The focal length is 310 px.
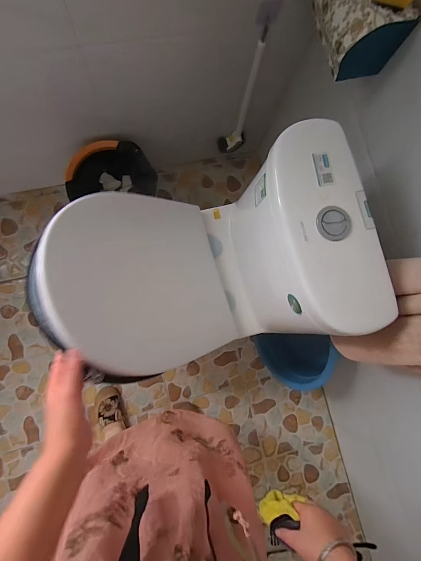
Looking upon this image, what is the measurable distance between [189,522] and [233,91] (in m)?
1.315

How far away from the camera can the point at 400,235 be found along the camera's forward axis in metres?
0.694

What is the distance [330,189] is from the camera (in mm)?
524

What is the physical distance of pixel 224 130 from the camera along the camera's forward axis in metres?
1.250

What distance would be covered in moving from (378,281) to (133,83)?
3.671 ft

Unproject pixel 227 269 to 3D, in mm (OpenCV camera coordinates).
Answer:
(46, -30, 831)

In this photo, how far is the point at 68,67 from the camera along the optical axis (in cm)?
101.9

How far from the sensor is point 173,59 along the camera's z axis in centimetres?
112.1

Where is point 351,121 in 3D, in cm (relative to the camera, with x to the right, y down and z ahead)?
(33.8, -38.2, 73.9)

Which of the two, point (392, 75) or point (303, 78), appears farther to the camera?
point (303, 78)

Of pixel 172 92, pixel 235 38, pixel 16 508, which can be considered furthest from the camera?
pixel 172 92

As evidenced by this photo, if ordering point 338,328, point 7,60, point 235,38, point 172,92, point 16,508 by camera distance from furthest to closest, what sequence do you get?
point 172,92
point 235,38
point 7,60
point 338,328
point 16,508

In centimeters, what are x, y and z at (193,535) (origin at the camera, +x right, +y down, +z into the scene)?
(-2.6, 39.8, 48.0)

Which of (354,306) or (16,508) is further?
(354,306)

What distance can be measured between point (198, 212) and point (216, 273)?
0.166 metres

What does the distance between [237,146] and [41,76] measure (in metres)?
0.695

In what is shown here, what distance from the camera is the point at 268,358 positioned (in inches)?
46.55

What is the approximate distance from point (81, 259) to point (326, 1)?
0.652 meters

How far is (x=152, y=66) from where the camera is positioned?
1.125m

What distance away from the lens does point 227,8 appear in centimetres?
103.2

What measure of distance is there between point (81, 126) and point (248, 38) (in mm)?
674

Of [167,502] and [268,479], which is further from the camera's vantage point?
[268,479]

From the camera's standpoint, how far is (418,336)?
0.501 metres
